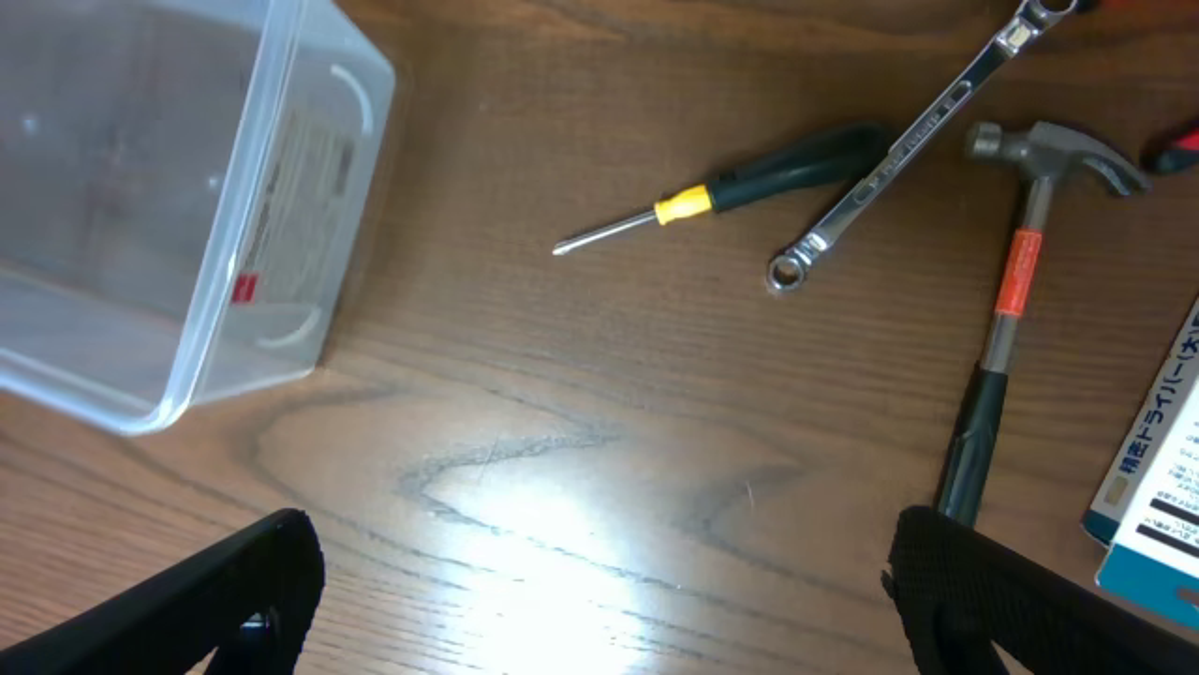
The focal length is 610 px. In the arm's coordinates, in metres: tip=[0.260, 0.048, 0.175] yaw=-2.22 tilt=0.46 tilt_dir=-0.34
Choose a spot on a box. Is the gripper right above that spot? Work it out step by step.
Box: at (1151, 565)
Spot straight below the gripper: (657, 413)
Error right in the image ≈ 0.188 m
Error up in the image ≈ -0.051 m
Image right, in the arm's axes = (cos(yaw), sin(yaw)) = (cos(-2.22), sin(-2.22)) = (-0.605, -0.797)
Image up, in the arm's axes = (-sin(yaw), cos(yaw)) = (0.797, -0.605)
Move = error right × image right + error up × image up = 0.188 × (-0.605, -0.797) + (-0.051) × (0.797, -0.605) = (-0.154, -0.119) m
New position = tip + move = (0.260, 0.048) + (-0.154, -0.119) = (0.106, -0.071) m
Length of the move = √((-0.154)² + (-0.119)²) = 0.195 m
Lined up (within 0.02 m)? 0.195 ≥ 0.02, so no
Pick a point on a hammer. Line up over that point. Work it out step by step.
Hammer: at (1051, 149)
Spot straight below the gripper: (657, 413)
Error right in the image ≈ 0.159 m
Error up in the image ≈ 0.112 m
Image right, in the arm's axes = (cos(yaw), sin(yaw)) = (cos(-2.22), sin(-2.22)) = (-0.605, -0.797)
Image up, in the arm's axes = (-sin(yaw), cos(yaw)) = (0.797, -0.605)
Move = error right × image right + error up × image up = 0.159 × (-0.605, -0.797) + 0.112 × (0.797, -0.605) = (-0.007, -0.194) m
New position = tip + move = (0.260, 0.048) + (-0.007, -0.194) = (0.253, -0.146) m
Length of the move = √((-0.007)² + (-0.194)²) = 0.194 m
Lined up before the move (within 0.02 m)? 0.194 ≥ 0.02, so no
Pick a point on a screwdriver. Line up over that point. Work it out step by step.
Screwdriver: at (834, 156)
Spot straight below the gripper: (657, 413)
Error right in the image ≈ 0.074 m
Error up in the image ≈ 0.110 m
Image right, in the arm's axes = (cos(yaw), sin(yaw)) = (cos(-2.22), sin(-2.22)) = (-0.605, -0.797)
Image up, in the arm's axes = (-sin(yaw), cos(yaw)) = (0.797, -0.605)
Move = error right × image right + error up × image up = 0.074 × (-0.605, -0.797) + 0.110 × (0.797, -0.605) = (0.043, -0.126) m
New position = tip + move = (0.260, 0.048) + (0.043, -0.126) = (0.303, -0.078) m
Length of the move = √(0.043² + (-0.126)²) = 0.133 m
Lined up before the move (within 0.02 m)? 0.133 ≥ 0.02, so no
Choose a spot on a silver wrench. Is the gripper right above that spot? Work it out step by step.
Silver wrench: at (1001, 45)
Spot straight below the gripper: (657, 413)
Error right in the image ≈ 0.142 m
Error up in the image ≈ 0.155 m
Image right, in the arm's axes = (cos(yaw), sin(yaw)) = (cos(-2.22), sin(-2.22)) = (-0.605, -0.797)
Image up, in the arm's axes = (-sin(yaw), cos(yaw)) = (0.797, -0.605)
Move = error right × image right + error up × image up = 0.142 × (-0.605, -0.797) + 0.155 × (0.797, -0.605) = (0.038, -0.207) m
New position = tip + move = (0.260, 0.048) + (0.038, -0.207) = (0.298, -0.159) m
Length of the move = √(0.038² + (-0.207)²) = 0.210 m
Lined up (within 0.02 m)? 0.210 ≥ 0.02, so no
